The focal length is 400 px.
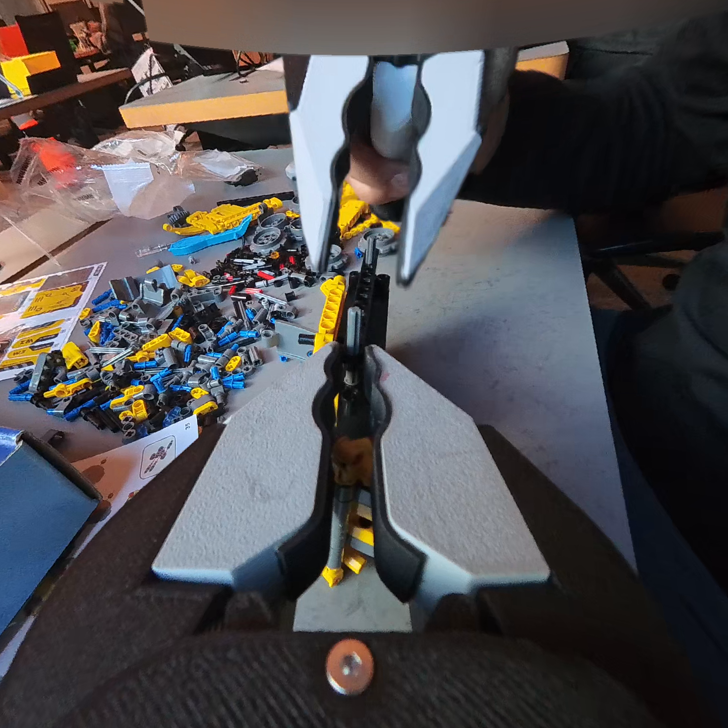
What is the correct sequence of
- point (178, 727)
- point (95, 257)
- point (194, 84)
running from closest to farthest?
point (178, 727)
point (95, 257)
point (194, 84)

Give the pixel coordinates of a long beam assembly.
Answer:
(363,302)

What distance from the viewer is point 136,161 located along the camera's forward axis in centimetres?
44.8

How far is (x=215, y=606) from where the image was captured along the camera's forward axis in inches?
2.27

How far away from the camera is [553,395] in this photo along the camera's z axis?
0.236m

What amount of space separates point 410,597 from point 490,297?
0.276 m

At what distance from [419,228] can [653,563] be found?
240 millimetres

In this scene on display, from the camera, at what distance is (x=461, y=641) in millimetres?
50

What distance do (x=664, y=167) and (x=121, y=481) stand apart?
0.465 metres

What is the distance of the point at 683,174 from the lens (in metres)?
0.350

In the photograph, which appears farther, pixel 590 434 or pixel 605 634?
pixel 590 434

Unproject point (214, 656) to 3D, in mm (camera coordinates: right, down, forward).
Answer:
(-19, 37, 48)

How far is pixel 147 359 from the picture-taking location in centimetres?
30.1

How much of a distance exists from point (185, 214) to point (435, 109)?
1.358ft

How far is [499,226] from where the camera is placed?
399 mm

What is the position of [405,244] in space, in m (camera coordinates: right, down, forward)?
(0.015, -0.044, 0.154)

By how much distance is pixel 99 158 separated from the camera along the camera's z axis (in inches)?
17.95

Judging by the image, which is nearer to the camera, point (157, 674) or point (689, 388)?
point (157, 674)
